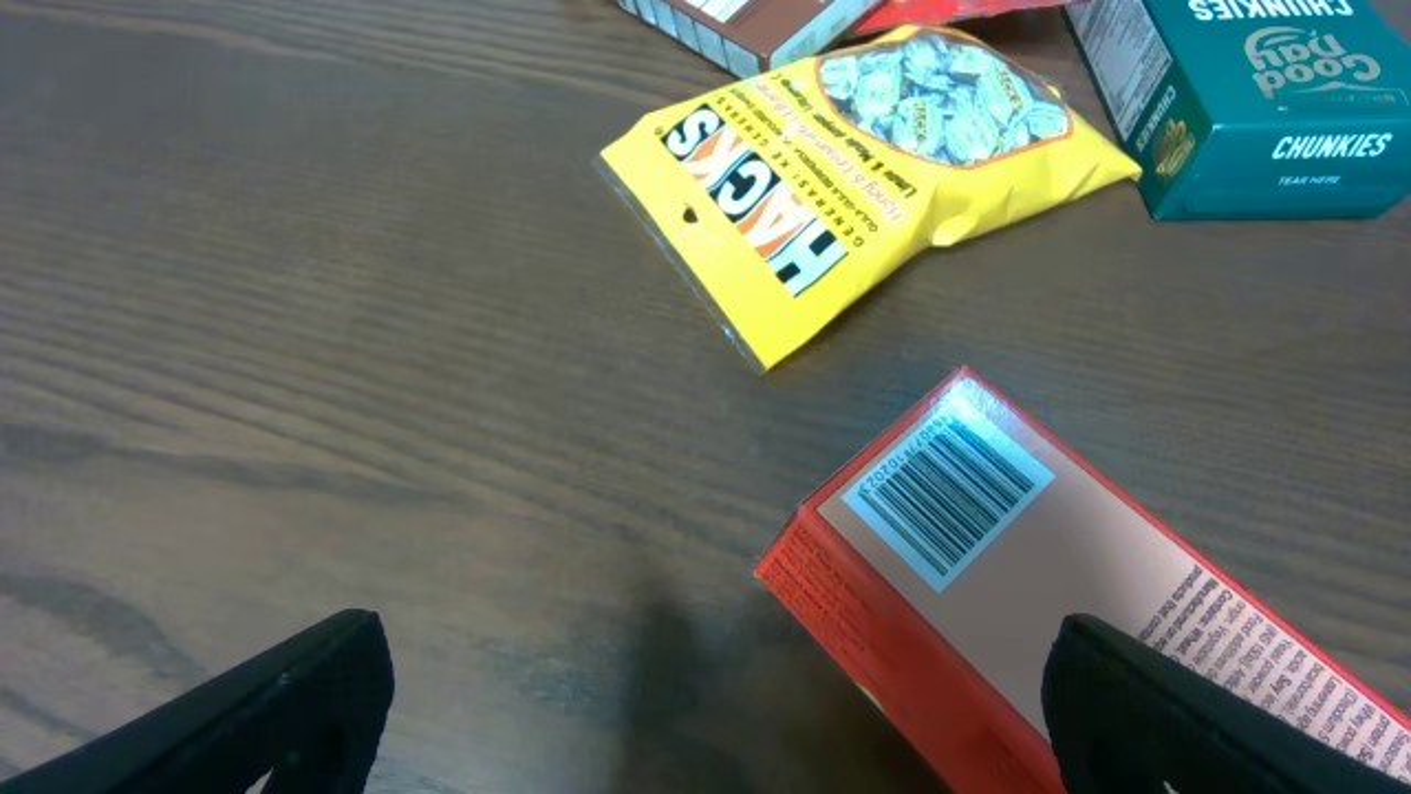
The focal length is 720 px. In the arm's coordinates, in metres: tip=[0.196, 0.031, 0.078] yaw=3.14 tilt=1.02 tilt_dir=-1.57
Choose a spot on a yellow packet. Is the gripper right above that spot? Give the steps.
Yellow packet: pixel (898, 144)
Where the gripper would land: (711, 738)
Error right in the picture ~ 0.063 m
Error up in the picture ~ 0.180 m
Picture right, in the arm's axes = (cos(yaw), sin(yaw)) = (cos(3.14), sin(3.14)) = (-1.000, 0.002)
Picture up, in the arm's axes = (-sin(yaw), cos(yaw)) = (-0.002, -1.000)
Move = error right * picture right + error up * picture up = 0.063 * (-1.000, 0.002) + 0.180 * (-0.002, -1.000) = (-0.063, -0.180) m
Target = tip + move = (0.196, 0.031) + (-0.063, -0.180) = (0.133, -0.149) m
Length of the move = sqrt((-0.063)**2 + (-0.180)**2) = 0.191 m
Lined up (within 0.02 m)? 0.191 >= 0.02, so no
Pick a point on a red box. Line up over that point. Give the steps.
Red box: pixel (966, 539)
Where the gripper would land: (711, 738)
Error right in the picture ~ 0.055 m
Error up in the picture ~ 0.034 m
Picture right, in the arm's axes = (cos(yaw), sin(yaw)) = (cos(3.14), sin(3.14)) = (-1.000, 0.002)
Picture up, in the arm's axes = (-sin(yaw), cos(yaw)) = (-0.002, -1.000)
Move = error right * picture right + error up * picture up = 0.055 * (-1.000, 0.002) + 0.034 * (-0.002, -1.000) = (-0.055, -0.034) m
Target = tip + move = (0.196, 0.031) + (-0.055, -0.034) = (0.141, -0.003) m
Length of the move = sqrt((-0.055)**2 + (-0.034)**2) = 0.065 m
Lined up before moving (within 0.02 m)? 0.065 >= 0.02, so no
